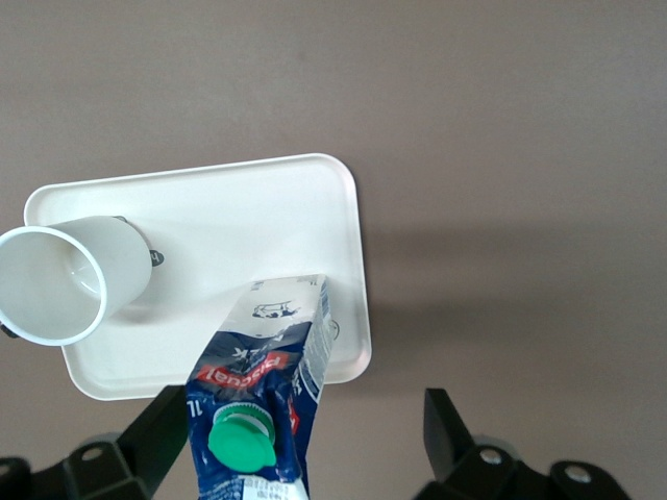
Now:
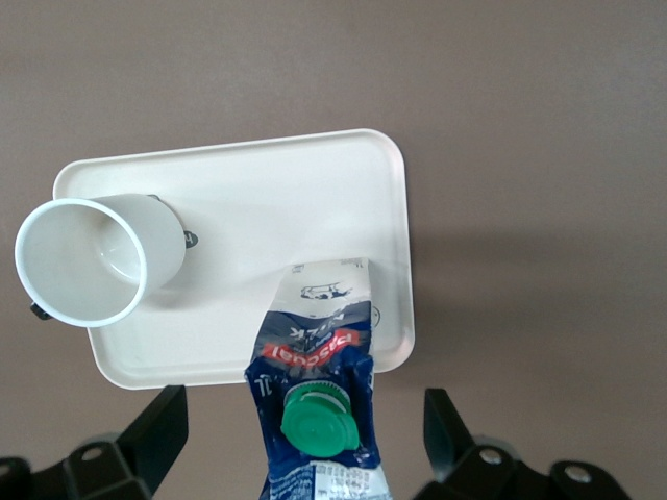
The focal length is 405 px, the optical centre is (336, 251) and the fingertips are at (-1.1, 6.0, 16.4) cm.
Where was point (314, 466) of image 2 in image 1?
[242, 479]
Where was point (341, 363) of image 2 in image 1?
[264, 385]
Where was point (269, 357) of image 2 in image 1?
[202, 380]
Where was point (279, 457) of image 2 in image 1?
[208, 472]
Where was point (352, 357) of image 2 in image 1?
[274, 381]
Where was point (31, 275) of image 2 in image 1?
[0, 298]
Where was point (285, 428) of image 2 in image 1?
[211, 446]
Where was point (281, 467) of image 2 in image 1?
[211, 481]
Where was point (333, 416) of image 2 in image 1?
[251, 435]
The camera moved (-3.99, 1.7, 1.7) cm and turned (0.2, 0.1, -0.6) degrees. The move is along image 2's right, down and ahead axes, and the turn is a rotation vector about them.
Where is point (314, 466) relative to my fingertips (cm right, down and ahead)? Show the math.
In image 1: (242, 479)
Lens distortion: small
With the camera's turn undone = (242, 479) rotated by (-0.2, -0.1, 0.6) degrees = (239, 480)
Disparity in x = 239 - 314 = -75 px
Pixels from centre = 239 - 336 = -97 px
Depth = (focal length × move right - pixels from centre × move ahead) / disparity = (405 × (-3.99) - (-97) × 1.7) / (-75) = (-1615.95 - (-164.9)) / (-75) = -1451.05 / (-75) = 19.3 cm
Right of the camera = (x - centre x) × depth / focal length = (314 - 336) × 19.3 / 405 = -1.0 cm
Down from the camera = (y - centre y) × depth / focal length = (466 - 251) × 19.3 / 405 = 10.2 cm
Offset = (right, down, depth) - fingertips = (-1.0, 10.2, 19.3) - (-1.1, 6.0, 16.4) = (0.1, 4.2, 2.9) cm
Between the fingers? no
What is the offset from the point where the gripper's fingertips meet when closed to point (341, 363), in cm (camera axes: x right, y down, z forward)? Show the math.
In image 1: (264, 385)
Lens distortion: small
With the camera's turn undone = (264, 385) rotated by (-0.2, -0.1, 0.6) degrees = (262, 386)
Disparity in x = 262 - 341 = -79 px
Pixels from centre = 262 - 336 = -74 px
Depth = (focal length × move right - pixels from centre × move ahead) / disparity = (405 × (-3.99) - (-74) × 1.7) / (-79) = (-1615.95 - (-125.8)) / (-79) = -1490.15 / (-79) = 18.9 cm
Right of the camera = (x - centre x) × depth / focal length = (341 - 336) × 18.9 / 405 = 0.2 cm
Down from the camera = (y - centre y) × depth / focal length = (363 - 251) × 18.9 / 405 = 5.2 cm
Offset = (right, down, depth) - fingertips = (0.2, 5.2, 18.9) - (-1.1, 6.0, 16.4) = (1.3, -0.8, 2.5) cm
Between the fingers? no
